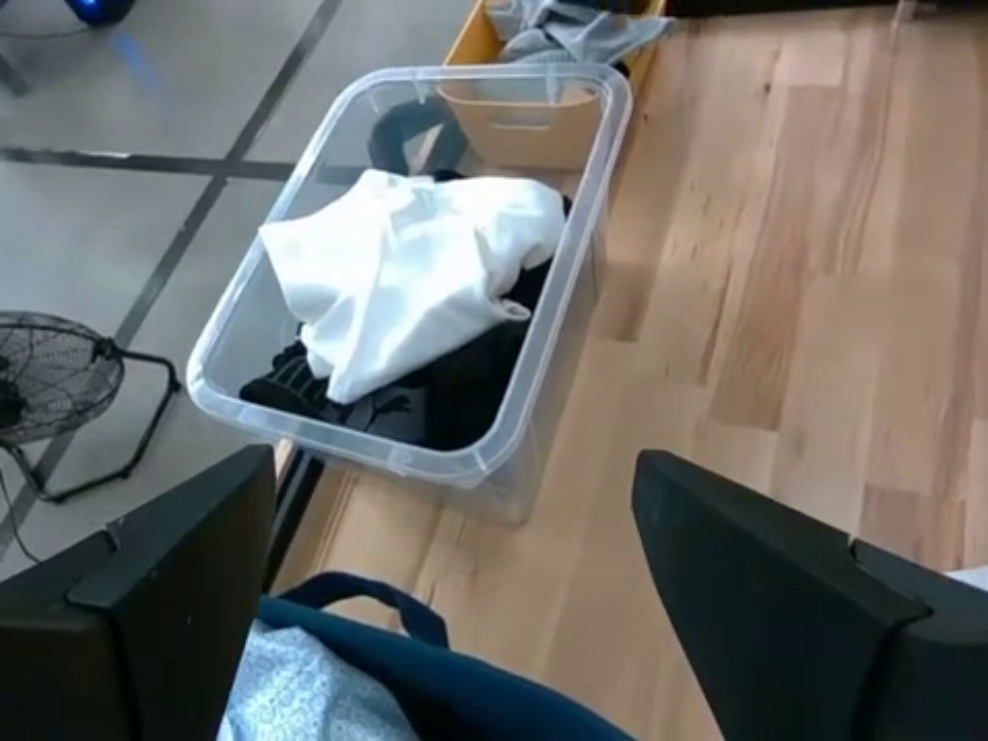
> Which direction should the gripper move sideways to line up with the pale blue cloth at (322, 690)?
left
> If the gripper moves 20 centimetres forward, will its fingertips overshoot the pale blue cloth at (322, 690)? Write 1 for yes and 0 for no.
1
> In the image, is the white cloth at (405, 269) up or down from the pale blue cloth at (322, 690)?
up
